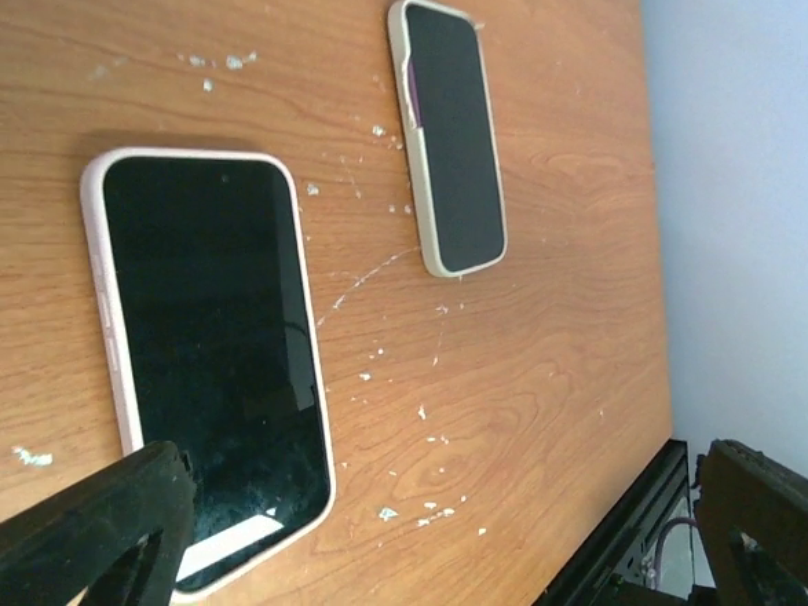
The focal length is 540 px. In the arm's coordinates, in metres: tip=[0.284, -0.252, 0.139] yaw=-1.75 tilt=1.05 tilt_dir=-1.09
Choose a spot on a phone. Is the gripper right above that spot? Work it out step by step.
Phone: at (194, 234)
Going straight down, the gripper lands at: (135, 419)
Gap right in the image ≈ 0.016 m
Gap up in the image ≈ 0.060 m
Image right, in the arm's axes = (cos(yaw), sin(yaw)) = (cos(-1.75), sin(-1.75)) = (-0.178, -0.984)
Image up, in the arm's axes = (-sin(yaw), cos(yaw)) = (0.984, -0.178)
Move = gap right × image right + gap up × image up = 0.016 × (-0.178, -0.984) + 0.060 × (0.984, -0.178) = (0.056, -0.026) m
Target = tip + move = (0.284, -0.252) + (0.056, -0.026) = (0.340, -0.278) m
Distance to move = √(0.056² + (-0.026)²) = 0.062 m
Lined up (within 0.02 m)? 0.062 ≥ 0.02, so no
